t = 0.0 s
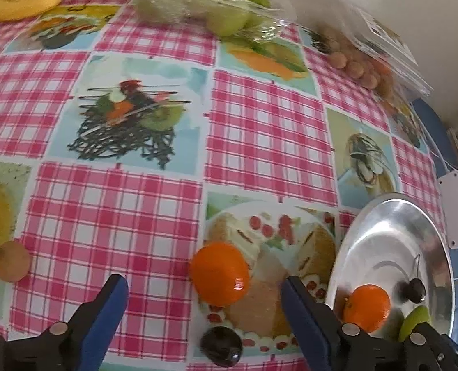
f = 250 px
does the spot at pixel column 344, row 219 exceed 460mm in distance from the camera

no

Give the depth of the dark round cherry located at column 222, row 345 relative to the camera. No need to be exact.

~122mm

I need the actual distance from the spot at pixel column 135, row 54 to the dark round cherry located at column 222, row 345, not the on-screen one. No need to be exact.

~252mm

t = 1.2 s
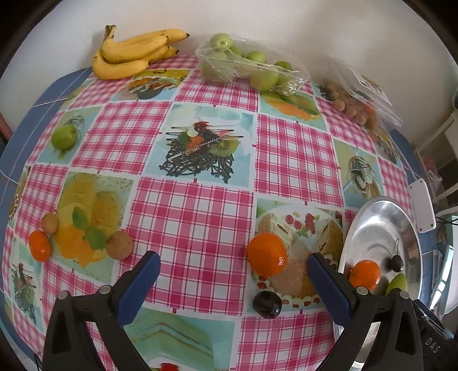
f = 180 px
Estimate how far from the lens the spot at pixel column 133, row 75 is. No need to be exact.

~238mm

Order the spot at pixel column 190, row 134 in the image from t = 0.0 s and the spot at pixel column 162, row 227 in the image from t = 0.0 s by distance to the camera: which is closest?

the spot at pixel column 162, row 227 in the image from t = 0.0 s

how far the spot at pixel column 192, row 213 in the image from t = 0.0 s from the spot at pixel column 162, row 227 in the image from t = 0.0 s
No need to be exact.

~23mm

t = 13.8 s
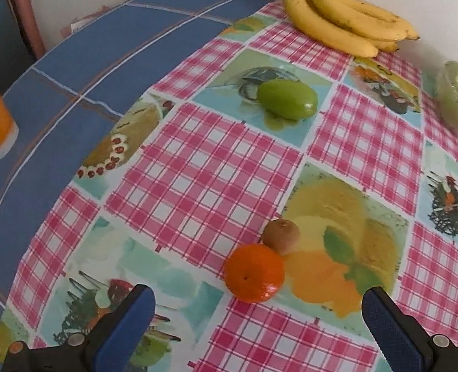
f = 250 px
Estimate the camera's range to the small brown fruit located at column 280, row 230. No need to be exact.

~157mm

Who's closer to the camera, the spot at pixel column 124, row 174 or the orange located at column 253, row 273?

the orange located at column 253, row 273

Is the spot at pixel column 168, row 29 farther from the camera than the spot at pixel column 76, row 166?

yes

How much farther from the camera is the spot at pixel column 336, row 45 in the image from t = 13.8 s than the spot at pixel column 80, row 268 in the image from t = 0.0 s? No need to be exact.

158mm

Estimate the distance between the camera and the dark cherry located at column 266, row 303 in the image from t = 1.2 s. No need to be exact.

~126mm

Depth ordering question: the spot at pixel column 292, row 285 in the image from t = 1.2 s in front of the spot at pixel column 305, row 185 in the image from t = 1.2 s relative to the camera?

yes

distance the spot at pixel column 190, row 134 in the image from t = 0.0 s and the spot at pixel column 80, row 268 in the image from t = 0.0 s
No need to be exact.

~126mm

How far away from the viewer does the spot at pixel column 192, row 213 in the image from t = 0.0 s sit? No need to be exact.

~169mm

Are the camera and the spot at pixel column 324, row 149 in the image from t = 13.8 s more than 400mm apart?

no

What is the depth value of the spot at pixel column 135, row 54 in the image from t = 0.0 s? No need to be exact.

~210mm

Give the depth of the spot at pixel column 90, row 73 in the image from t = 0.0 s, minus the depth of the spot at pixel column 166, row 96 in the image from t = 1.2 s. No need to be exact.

-31mm

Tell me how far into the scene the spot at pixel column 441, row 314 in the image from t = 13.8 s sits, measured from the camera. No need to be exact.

~142mm

